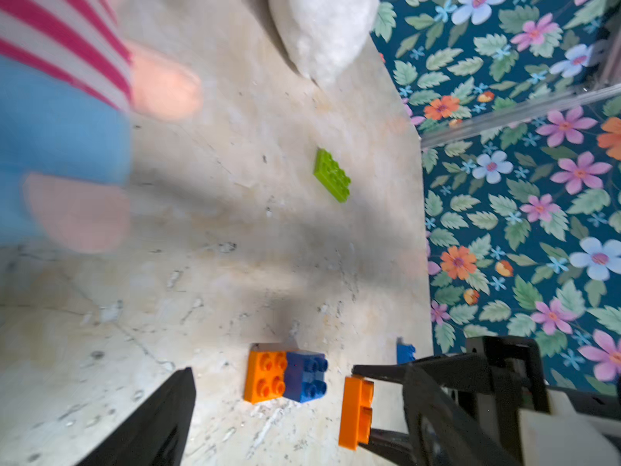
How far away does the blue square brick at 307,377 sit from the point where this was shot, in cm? The range from the camera to the blue square brick at 307,377 is 20.4 centimetres.
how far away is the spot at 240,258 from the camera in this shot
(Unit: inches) In this image, the depth of the spot at 240,258 is roughly 7.8 inches.
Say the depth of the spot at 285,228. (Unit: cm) Measured from the camera, the spot at 285,228 is 24.3 centimetres away.
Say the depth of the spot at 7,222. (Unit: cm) The spot at 7,222 is at a depth of 6.6 centimetres.
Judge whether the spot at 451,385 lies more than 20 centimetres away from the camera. nope
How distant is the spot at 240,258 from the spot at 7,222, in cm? A straight line from the spot at 7,222 to the spot at 240,258 would be 13.5 centimetres long.
